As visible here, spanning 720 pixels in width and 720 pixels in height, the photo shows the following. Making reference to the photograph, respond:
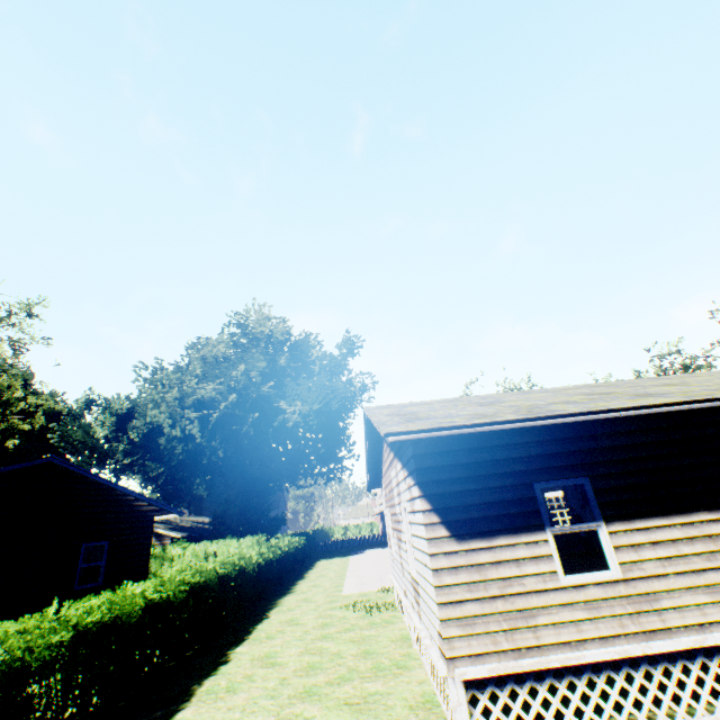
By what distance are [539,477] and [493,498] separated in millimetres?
971

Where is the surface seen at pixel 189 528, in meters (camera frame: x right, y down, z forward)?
(-18.04, 17.80, 38.09)

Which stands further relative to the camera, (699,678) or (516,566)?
(699,678)

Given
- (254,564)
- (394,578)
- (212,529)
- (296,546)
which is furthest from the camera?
(212,529)

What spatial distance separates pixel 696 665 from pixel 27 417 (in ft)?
235

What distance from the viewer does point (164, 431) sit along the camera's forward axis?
34.2 m

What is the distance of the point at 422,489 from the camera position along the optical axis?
650 cm

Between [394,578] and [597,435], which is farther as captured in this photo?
[394,578]

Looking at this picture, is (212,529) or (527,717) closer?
(527,717)

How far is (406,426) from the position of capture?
599 cm

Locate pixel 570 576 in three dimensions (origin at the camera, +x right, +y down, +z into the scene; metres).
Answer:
(3.51, 3.61, 6.00)

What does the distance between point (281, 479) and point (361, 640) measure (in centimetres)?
3324

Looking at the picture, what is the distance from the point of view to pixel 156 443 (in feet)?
117

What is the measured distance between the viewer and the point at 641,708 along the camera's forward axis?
588cm

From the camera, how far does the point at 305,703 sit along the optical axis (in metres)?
7.32

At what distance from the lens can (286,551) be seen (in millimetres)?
26500

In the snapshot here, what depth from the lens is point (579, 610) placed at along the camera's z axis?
18.9 ft

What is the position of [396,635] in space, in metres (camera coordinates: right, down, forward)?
(1.10, 8.26, 10.80)

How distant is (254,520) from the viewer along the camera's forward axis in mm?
38062

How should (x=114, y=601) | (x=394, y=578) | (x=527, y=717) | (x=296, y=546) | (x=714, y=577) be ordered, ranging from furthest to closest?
1. (x=296, y=546)
2. (x=394, y=578)
3. (x=114, y=601)
4. (x=714, y=577)
5. (x=527, y=717)

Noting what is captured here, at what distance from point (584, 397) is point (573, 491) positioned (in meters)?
10.4

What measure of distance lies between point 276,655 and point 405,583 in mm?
4286

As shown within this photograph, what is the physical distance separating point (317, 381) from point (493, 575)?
29093 mm
